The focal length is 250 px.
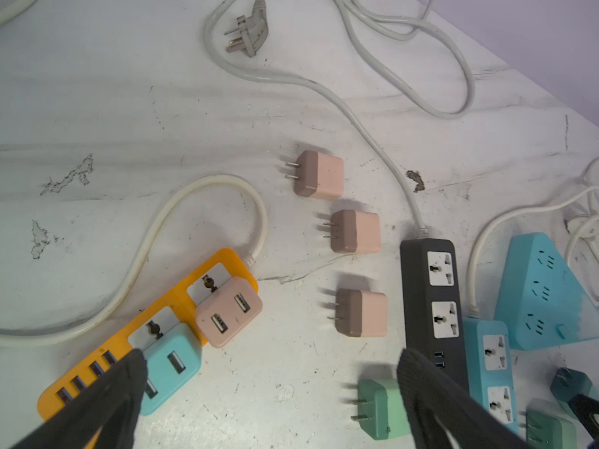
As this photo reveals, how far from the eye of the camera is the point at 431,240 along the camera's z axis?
295 mm

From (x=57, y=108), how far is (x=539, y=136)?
26.33 inches

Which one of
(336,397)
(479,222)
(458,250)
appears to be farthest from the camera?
(479,222)

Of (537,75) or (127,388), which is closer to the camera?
(127,388)

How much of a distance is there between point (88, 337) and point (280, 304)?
0.528 feet

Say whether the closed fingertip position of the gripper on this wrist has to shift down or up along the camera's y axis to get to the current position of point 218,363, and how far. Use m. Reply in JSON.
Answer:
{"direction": "down", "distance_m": 0.066}

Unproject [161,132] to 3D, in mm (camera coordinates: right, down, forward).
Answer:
(-133, -83, 231)

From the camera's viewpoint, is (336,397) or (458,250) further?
(458,250)

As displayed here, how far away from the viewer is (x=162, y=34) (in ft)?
0.804

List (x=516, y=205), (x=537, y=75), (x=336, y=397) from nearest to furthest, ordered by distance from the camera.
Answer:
(x=336, y=397), (x=516, y=205), (x=537, y=75)

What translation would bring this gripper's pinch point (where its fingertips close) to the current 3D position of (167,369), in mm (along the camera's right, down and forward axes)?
(-67, 30, 48)

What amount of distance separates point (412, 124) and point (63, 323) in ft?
1.408

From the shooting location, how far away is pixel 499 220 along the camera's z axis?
0.385 m

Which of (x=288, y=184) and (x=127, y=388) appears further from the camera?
(x=288, y=184)

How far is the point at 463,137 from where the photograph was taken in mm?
393

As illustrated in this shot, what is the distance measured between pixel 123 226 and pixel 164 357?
12.2 cm

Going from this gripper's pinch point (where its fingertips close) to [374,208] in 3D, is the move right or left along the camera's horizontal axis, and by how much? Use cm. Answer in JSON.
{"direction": "right", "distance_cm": 9.8}

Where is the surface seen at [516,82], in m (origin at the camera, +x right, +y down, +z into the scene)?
(0.367, -0.228, 0.466)

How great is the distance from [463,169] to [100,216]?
44.5 cm

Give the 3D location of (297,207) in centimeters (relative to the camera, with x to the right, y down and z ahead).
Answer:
(-0.3, -1.7, 27.3)

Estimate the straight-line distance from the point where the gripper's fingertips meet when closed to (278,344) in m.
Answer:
0.161

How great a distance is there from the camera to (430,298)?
0.282 meters

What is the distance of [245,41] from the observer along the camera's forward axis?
0.250m

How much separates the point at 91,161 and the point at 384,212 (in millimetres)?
307

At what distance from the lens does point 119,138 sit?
0.216 meters

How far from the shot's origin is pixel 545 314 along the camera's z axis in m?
0.341

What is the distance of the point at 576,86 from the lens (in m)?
0.503
